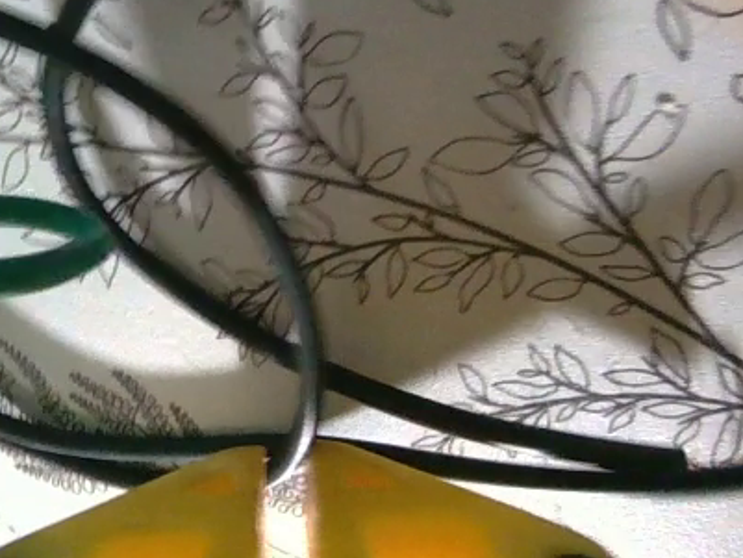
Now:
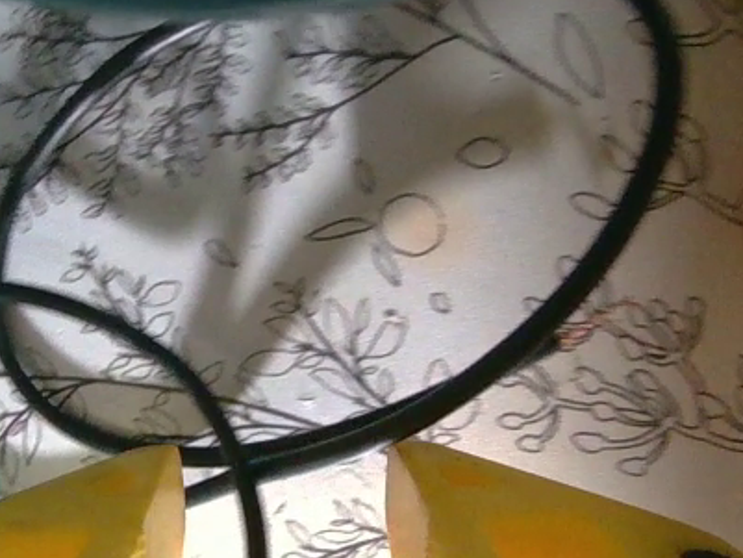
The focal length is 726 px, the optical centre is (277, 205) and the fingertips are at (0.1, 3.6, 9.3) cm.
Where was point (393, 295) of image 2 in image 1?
[675, 73]
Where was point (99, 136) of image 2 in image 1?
out of view
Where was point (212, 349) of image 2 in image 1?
[395, 131]
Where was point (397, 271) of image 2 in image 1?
[690, 37]
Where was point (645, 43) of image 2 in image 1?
out of view
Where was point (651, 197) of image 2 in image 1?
out of view
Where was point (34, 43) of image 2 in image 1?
out of view
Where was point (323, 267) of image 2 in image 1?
[577, 25]
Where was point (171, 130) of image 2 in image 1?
out of view
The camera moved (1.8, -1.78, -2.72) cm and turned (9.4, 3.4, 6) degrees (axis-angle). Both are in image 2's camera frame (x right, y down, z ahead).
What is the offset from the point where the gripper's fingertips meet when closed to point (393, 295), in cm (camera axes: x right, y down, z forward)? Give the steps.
In image 1: (675, 73)
Lens distortion: small
Without the rotation = (675, 73) rotated by (-9.4, -3.4, -6) degrees = (605, 159)
Parallax in x = 605 - 393 = 212 px
Pixels from centre = 605 - 277 = 328 px
Depth = (focal length · move right - pixels from centre · move ahead) / parallax = (726 · 1.8 - 328 · (-2.72)) / 212 = (1306.8 - (-892.16)) / 212 = 2198.96 / 212 = 10.4 cm
Right of the camera = (x - centre x) · depth / focal length = (393 - 277) · 10.4 / 726 = 1.7 cm
Down from the camera = (y - centre y) · depth / focal length = (295 - 205) · 10.4 / 726 = 1.3 cm
From the fingertips = (right, down, depth) - fingertips = (1.7, 1.3, 10.4) - (0.1, 3.6, 9.3) = (1.6, -2.3, 1.1) cm
Between the fingers? no
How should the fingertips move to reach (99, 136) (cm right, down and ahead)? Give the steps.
In image 1: out of view, so can't triangulate
Estimated depth ≈ 10.8 cm
Right of the camera = (x - centre x) · depth / focal length = (99 - 277) · 10.8 / 726 = -2.6 cm
Down from the camera = (y - centre y) · depth / focal length = (136 - 205) · 10.8 / 726 = -1.0 cm
From the fingertips = (right, down, depth) - fingertips = (-2.6, -1.0, 10.8) - (0.1, 3.6, 9.3) = (-2.7, -4.6, 1.5) cm
Between the fingers? no
